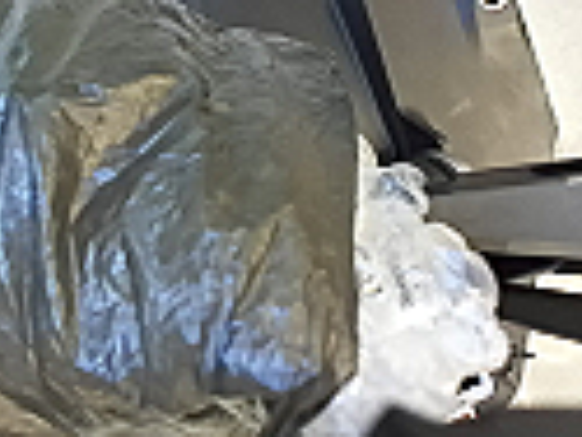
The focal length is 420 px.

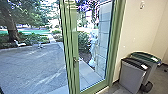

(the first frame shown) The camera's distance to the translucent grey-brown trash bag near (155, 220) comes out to 12.6 cm.
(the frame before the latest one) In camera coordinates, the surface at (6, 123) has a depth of 11.9 cm.
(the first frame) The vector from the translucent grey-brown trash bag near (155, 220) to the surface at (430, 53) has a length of 48.9 cm.
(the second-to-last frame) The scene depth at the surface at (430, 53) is 52.2 cm.
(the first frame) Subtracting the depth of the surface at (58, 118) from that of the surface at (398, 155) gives 38.2 cm.
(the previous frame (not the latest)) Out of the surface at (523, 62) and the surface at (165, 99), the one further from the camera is the surface at (523, 62).
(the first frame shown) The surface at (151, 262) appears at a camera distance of 12.3 cm.
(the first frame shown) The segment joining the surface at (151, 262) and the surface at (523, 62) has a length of 64.3 cm.
